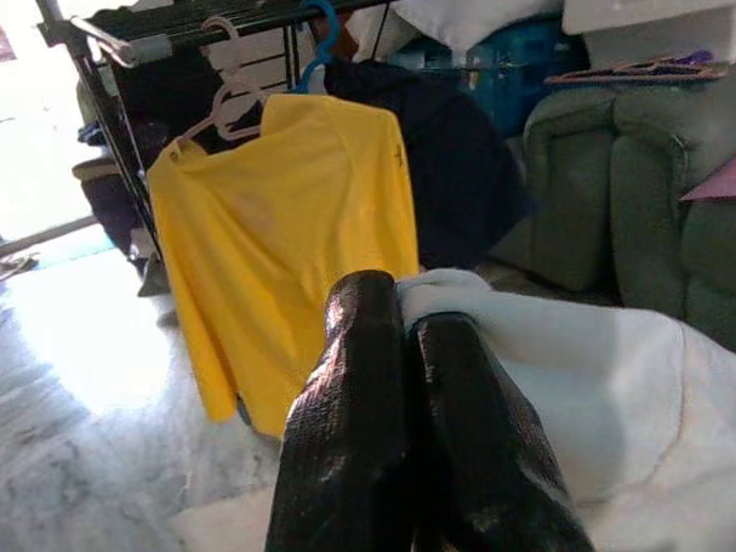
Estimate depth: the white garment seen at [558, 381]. Approx. 3.7 inches.
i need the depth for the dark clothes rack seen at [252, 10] Approx. 25.8 inches.
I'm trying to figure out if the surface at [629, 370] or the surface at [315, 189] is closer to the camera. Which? The surface at [629, 370].
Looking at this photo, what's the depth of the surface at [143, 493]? Approx. 39.4 inches.
